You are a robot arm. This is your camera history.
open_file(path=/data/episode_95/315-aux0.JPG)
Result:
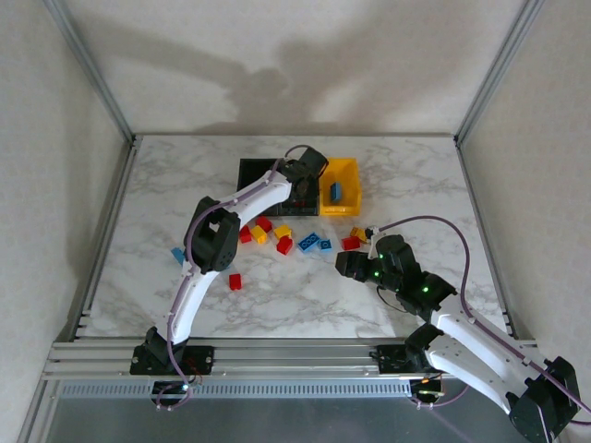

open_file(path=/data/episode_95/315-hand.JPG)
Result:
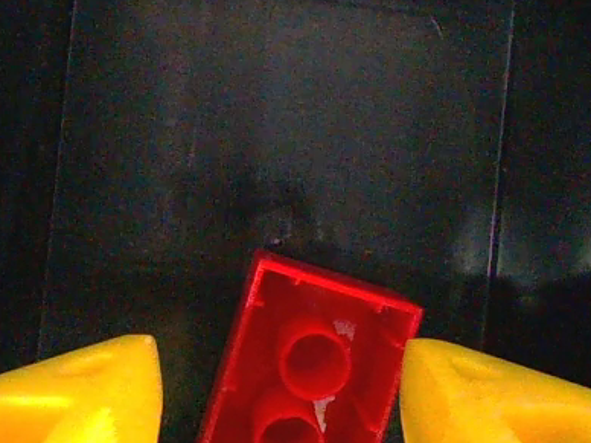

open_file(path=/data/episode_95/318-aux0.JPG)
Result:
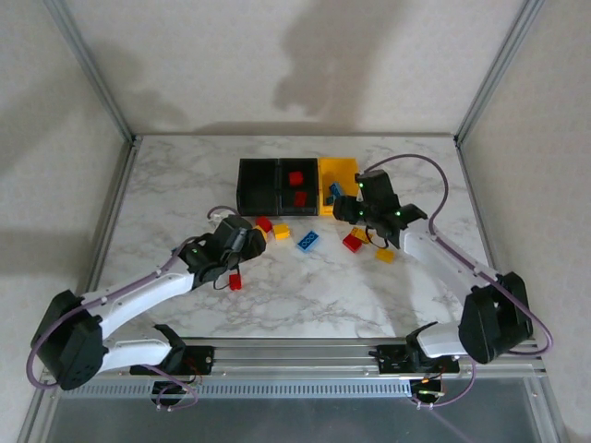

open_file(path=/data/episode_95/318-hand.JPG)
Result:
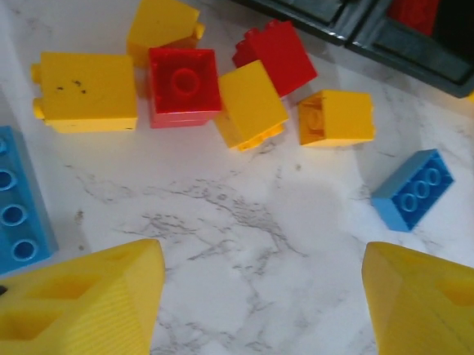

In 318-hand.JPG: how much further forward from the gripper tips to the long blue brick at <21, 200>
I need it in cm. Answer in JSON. {"answer_cm": 4.4}
